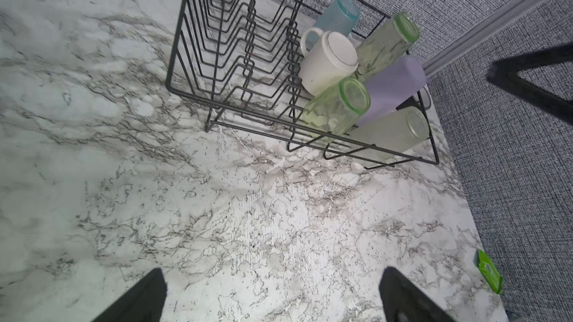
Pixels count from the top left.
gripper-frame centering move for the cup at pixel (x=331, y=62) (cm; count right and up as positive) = 10.3, 5.6
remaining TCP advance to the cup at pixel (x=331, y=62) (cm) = 31.4
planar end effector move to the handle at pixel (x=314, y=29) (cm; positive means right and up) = 8.5, 10.2
